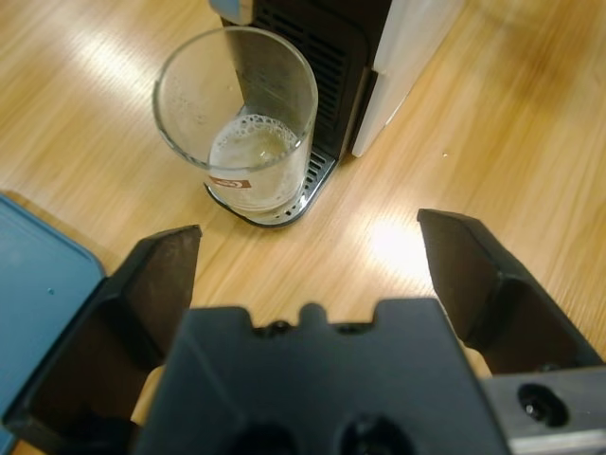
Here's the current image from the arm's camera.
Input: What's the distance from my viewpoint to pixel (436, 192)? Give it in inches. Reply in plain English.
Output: Pixel (436, 192) is at a depth of 9.4 inches.
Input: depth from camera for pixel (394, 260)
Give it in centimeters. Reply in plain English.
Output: The distance from the camera to pixel (394, 260) is 22.5 centimeters.
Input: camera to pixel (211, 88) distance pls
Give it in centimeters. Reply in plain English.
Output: The estimated depth of pixel (211, 88) from the camera is 15.2 centimeters.
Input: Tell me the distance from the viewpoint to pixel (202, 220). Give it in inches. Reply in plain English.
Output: Along the camera's viewing axis, pixel (202, 220) is 8.9 inches out.
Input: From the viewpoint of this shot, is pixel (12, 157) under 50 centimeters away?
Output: Yes.
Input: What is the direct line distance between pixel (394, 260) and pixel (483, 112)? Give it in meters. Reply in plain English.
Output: In the real scene, pixel (394, 260) and pixel (483, 112) are separated by 0.163 meters, point to point.
